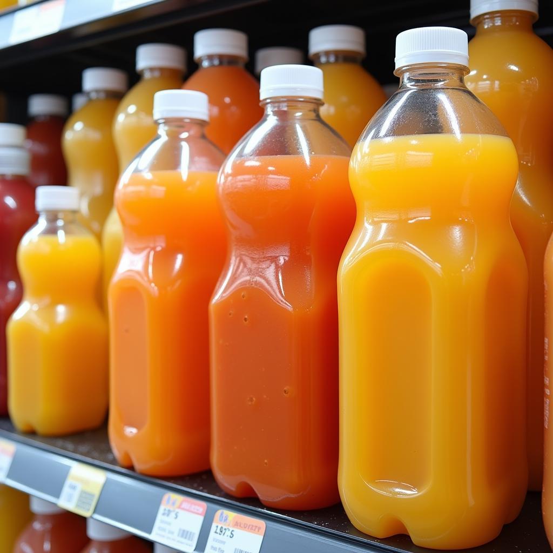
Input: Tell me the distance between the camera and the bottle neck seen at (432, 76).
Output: 0.580m
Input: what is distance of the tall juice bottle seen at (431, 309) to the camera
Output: 0.553m
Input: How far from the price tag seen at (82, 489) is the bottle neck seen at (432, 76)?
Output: 0.350m
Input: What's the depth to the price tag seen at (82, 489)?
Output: 0.697m
